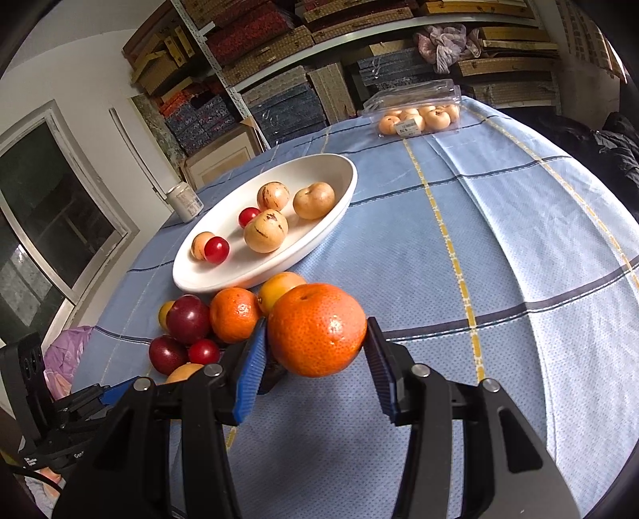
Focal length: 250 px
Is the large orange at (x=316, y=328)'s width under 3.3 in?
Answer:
Yep.
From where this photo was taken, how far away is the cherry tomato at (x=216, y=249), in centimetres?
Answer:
Approx. 27.0 cm.
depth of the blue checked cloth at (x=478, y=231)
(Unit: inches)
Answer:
Approx. 6.5 in.
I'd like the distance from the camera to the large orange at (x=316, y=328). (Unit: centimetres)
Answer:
Approx. 9.7 cm.
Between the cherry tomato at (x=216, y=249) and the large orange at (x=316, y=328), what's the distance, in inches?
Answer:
Approx. 8.4 in.
